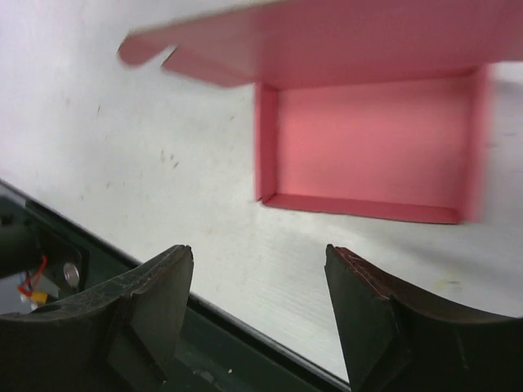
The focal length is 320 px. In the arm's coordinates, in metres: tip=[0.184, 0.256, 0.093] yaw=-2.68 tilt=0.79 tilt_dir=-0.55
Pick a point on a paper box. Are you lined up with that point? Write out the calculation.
Paper box: pixel (367, 139)
Going straight down, the gripper lands at: (315, 197)
Offset right in the picture ≈ 0.033 m
Offset up in the picture ≈ 0.041 m
Picture right, in the arm's axes = (cos(yaw), sin(yaw)) = (cos(-2.68), sin(-2.68)) = (-0.895, -0.445)
Picture up, in the arm's axes = (-sin(yaw), cos(yaw)) = (0.445, -0.895)
Move = offset right × picture right + offset up × picture up = 0.033 × (-0.895, -0.445) + 0.041 × (0.445, -0.895) = (-0.011, -0.051) m
Goal = tip + move = (0.184, 0.256) + (-0.011, -0.051) = (0.173, 0.205) m
Distance to move = √((-0.011)² + (-0.051)²) = 0.052 m
Lined up (within 0.02 m)? 0.052 ≥ 0.02, so no
